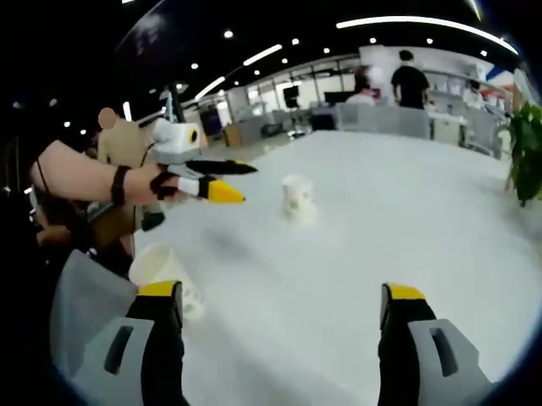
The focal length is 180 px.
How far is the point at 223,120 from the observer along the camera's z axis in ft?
17.621

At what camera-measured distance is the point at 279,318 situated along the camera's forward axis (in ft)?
0.645

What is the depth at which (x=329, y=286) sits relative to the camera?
0.223 meters

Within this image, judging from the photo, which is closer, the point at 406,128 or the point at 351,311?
the point at 351,311

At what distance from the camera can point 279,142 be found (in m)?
4.714

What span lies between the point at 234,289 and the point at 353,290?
0.175 metres

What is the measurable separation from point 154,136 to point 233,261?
0.253 metres

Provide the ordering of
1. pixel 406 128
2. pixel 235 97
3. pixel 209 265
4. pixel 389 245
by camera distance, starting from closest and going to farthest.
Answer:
pixel 389 245
pixel 209 265
pixel 406 128
pixel 235 97

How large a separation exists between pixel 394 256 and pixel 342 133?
980 mm

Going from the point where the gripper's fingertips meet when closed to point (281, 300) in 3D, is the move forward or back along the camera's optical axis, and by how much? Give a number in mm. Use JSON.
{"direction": "forward", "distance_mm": 92}

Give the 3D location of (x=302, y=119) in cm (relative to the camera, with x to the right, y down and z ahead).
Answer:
(73.6, -282.6, 539.8)

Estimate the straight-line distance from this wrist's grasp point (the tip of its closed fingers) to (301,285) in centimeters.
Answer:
12.4

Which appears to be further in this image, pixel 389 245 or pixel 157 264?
pixel 389 245

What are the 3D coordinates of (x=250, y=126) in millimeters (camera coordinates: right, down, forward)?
(-924, -2439, 5101)

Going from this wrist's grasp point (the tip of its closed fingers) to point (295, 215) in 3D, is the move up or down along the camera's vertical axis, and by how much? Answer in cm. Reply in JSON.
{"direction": "up", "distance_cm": 3.6}

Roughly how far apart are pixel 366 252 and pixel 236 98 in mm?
6287

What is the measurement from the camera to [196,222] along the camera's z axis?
454mm

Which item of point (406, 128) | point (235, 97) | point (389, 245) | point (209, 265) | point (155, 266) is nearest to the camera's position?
point (155, 266)

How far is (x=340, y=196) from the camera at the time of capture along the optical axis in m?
0.408

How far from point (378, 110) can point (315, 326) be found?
1122 millimetres

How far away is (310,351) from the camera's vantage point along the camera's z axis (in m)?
0.150

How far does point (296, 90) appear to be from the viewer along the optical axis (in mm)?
4016

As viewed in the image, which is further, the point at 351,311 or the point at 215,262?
the point at 215,262

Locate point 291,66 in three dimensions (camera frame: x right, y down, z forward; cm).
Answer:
(37.4, -457.5, 458.6)

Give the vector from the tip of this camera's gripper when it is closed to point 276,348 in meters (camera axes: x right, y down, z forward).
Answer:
(-0.016, 0.111, 0.033)

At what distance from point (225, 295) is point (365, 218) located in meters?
0.285

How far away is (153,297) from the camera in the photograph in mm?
70
